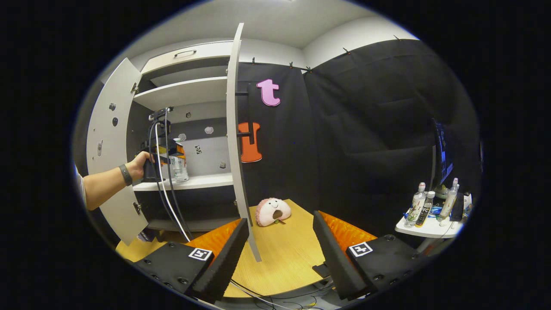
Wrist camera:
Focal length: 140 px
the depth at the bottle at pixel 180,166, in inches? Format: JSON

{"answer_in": 19}

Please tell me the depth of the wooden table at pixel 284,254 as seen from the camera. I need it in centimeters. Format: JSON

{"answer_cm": 45}

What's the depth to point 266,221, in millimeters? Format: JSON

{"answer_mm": 710}

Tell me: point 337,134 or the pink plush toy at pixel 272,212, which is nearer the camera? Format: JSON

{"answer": "pink plush toy at pixel 272,212"}

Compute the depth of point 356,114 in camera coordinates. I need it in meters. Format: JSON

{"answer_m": 0.80}

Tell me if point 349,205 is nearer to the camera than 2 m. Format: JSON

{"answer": true}

